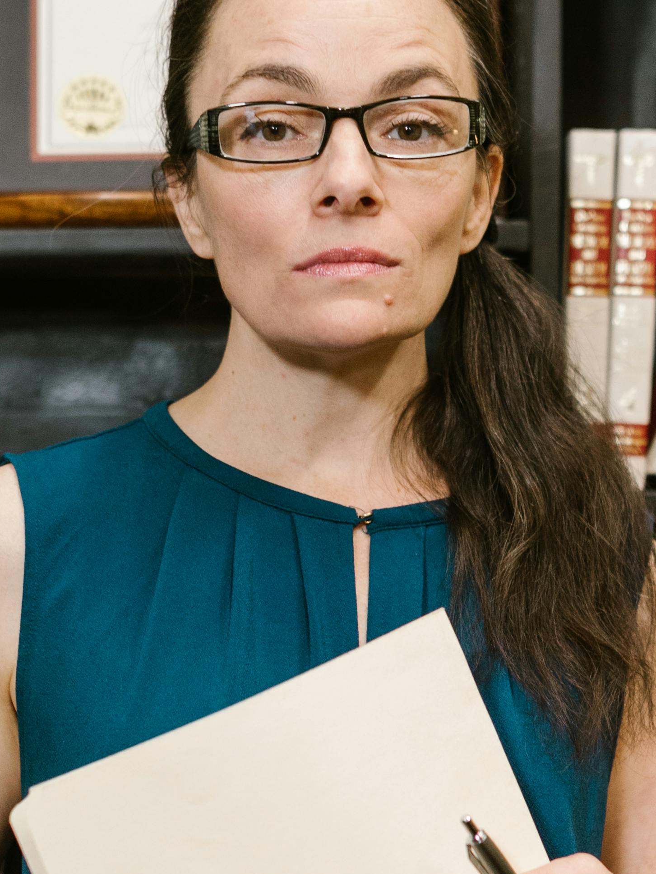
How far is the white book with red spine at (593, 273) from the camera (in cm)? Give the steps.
Edge pixels: (591, 129), (587, 409)
Actual span ≈ 24.2 cm
Span in pixels = √((591 - 587)² + (409 - 129)²) = 280 px
Focal length ≈ 1490 px
Distance = focal length × actual span / span in pixels = 1490 × 24.2 / 280 = 128.8 cm
